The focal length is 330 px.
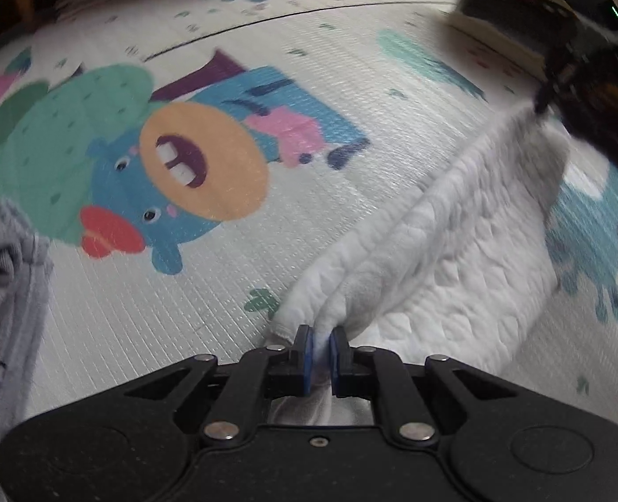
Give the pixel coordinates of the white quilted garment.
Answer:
(442, 256)

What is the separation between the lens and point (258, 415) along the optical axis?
0.068 meters

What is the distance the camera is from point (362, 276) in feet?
0.522

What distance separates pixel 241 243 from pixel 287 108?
0.532ft

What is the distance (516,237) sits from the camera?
22.5cm

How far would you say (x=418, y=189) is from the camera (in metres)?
0.285

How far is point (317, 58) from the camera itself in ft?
1.221

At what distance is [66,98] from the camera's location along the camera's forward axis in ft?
0.988

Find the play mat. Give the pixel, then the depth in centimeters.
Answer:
(353, 105), 33.1 centimeters

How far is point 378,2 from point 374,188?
0.538m

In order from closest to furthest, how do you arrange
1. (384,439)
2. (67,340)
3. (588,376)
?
(384,439) → (67,340) → (588,376)

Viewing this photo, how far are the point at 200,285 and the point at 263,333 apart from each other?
55 millimetres

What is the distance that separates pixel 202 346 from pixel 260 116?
0.729 ft

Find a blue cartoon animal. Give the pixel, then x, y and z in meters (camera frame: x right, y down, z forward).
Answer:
[176,181], at (-0.111, -0.059, 0.257)

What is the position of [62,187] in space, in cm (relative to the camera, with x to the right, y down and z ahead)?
(-23.4, -6.1, 24.2)

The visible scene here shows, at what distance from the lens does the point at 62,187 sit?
0.242m

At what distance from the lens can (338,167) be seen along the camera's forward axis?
28.4cm

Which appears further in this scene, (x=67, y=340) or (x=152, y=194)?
(x=152, y=194)

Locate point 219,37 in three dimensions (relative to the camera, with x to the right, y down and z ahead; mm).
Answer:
(-127, -300, 380)

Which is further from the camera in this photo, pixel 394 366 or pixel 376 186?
pixel 376 186
